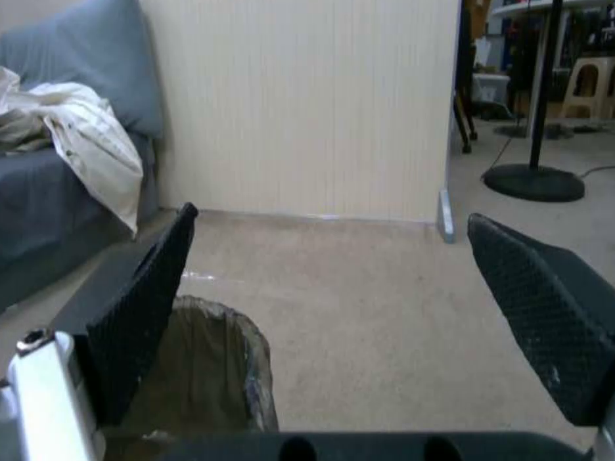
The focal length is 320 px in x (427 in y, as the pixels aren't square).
**Question:** i need the depth for pixel (159, 177)
Answer in m. Round it. Answer in JSON.
**Answer:** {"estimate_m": 1.4}

**Question:** Find the distance between pixel (226, 152) and pixel (23, 67). Answer in m. Round it. Answer in JSON.
**Answer:** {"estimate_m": 0.8}

**Question:** Between pixel (98, 31) and pixel (159, 177), what's the distance? Answer in m. Round it. Answer in JSON.
**Answer:** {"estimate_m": 0.5}

**Question:** is pixel (226, 152) closer than 2 m to the camera
Answer in JSON.
**Answer:** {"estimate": true}

**Question:** Taking pixel (267, 324) as the closer one, how much farther is pixel (23, 67)? Answer in m. Round it. Answer in JSON.
**Answer:** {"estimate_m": 0.4}

**Question:** Pixel (267, 324) is how far from pixel (433, 251)? Answer in m. Round it. Answer in JSON.
**Answer:** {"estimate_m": 0.6}

